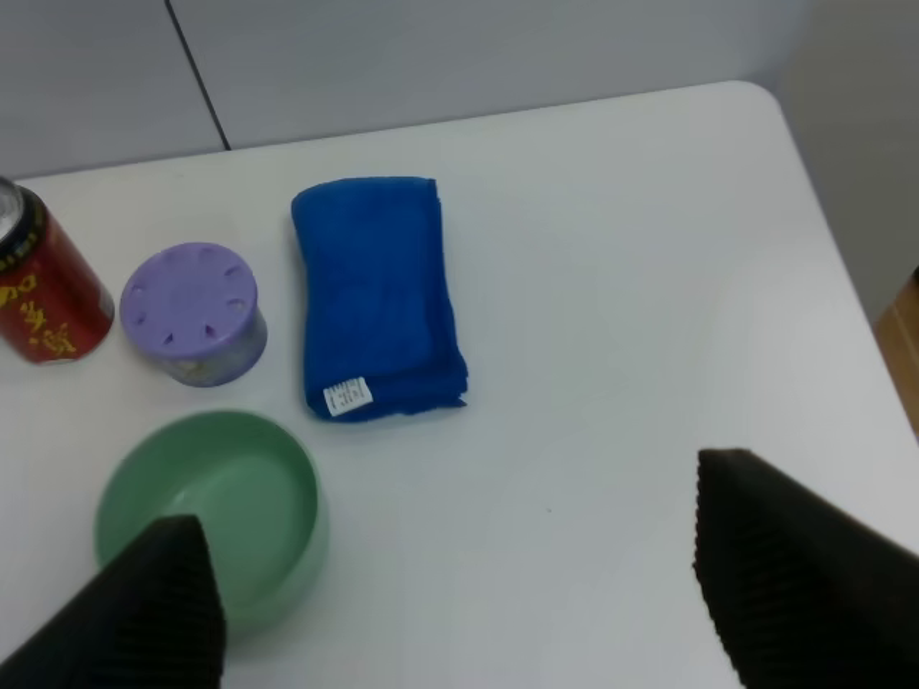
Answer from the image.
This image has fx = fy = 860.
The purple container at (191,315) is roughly 7.4 cm across.
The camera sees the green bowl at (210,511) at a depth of 49.3 cm.
